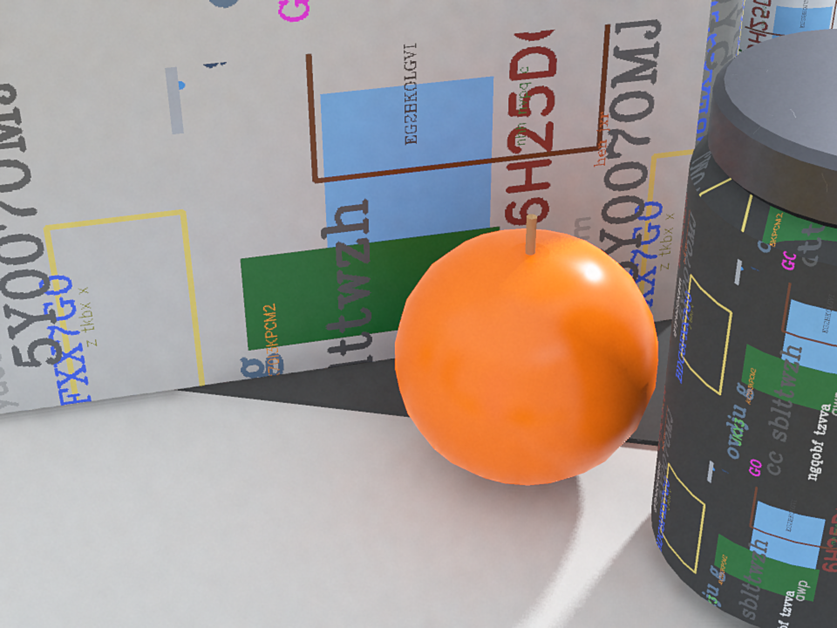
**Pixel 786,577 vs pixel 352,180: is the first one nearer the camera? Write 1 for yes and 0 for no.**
1

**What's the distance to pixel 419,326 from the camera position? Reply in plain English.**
I'd estimate 0.353 m.

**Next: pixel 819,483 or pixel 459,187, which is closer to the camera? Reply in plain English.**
Closer: pixel 819,483

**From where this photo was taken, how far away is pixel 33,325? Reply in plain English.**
Depth: 0.388 m.

